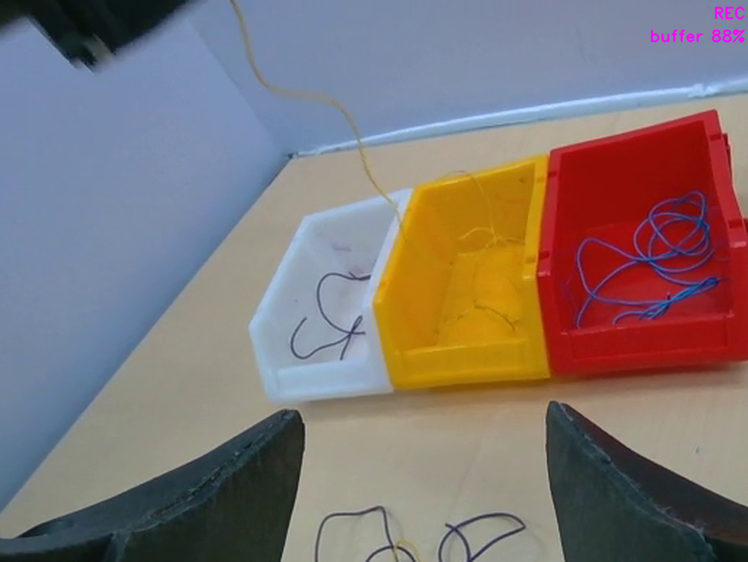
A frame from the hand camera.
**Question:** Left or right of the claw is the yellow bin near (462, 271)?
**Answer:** Right.

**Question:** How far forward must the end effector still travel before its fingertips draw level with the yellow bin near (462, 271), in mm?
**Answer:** 298 millimeters.

